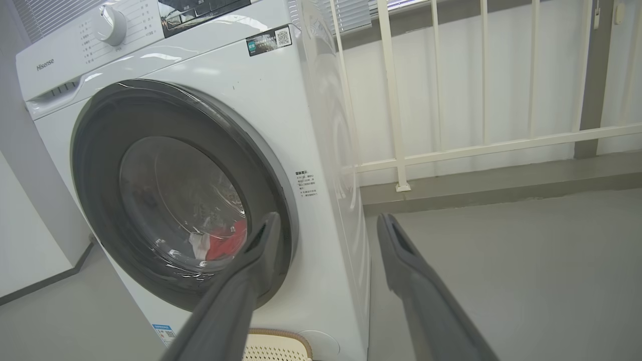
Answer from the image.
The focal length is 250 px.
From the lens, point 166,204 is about 61.4 centimetres away.
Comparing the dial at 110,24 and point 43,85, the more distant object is point 43,85.
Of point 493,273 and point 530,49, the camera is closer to point 493,273.
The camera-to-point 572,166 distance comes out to 112.3 centimetres.
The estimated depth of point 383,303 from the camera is 75.2 centimetres.
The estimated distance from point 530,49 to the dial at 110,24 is 148.1 centimetres.
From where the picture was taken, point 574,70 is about 103.6 centimetres away.
